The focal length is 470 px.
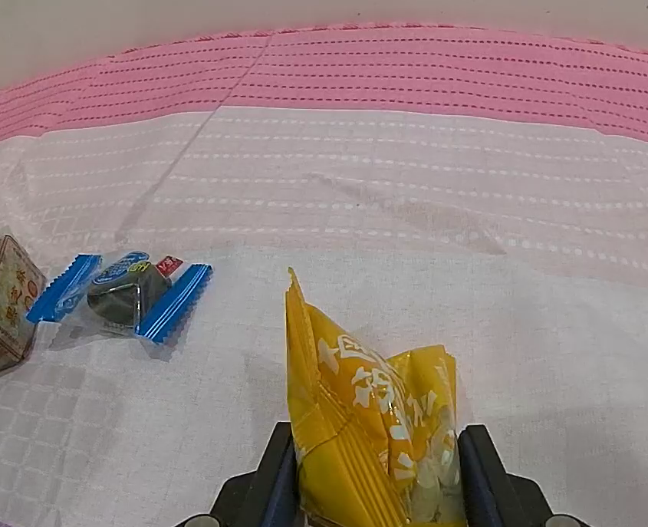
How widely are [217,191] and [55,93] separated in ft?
0.912

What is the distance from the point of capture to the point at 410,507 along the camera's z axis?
102 millimetres

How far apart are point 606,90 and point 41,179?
1.344 feet

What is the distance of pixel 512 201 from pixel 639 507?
0.157 m

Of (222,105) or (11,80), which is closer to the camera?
(222,105)

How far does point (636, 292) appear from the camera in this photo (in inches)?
6.83

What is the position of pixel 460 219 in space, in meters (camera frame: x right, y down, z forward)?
(0.063, -0.022, 0.215)

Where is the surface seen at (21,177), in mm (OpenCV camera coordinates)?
(-205, -63, 270)

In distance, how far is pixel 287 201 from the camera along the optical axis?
0.229 meters

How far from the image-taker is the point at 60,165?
0.272 metres

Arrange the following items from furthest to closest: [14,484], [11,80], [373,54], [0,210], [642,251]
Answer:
[11,80], [373,54], [0,210], [642,251], [14,484]

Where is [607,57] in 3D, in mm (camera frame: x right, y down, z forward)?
(235, -186, 326)

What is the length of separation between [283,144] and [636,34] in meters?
0.346

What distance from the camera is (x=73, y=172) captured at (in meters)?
0.265

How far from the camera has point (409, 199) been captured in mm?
225

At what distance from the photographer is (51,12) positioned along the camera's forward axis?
38.5 cm

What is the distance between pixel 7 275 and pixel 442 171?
22.3 cm

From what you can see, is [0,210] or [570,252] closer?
[570,252]

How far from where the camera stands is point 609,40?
0.341m

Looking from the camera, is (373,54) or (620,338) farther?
(373,54)

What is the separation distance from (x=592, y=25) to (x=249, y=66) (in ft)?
0.987

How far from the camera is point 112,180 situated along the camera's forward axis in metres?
0.255

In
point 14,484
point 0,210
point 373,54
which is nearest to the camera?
point 14,484
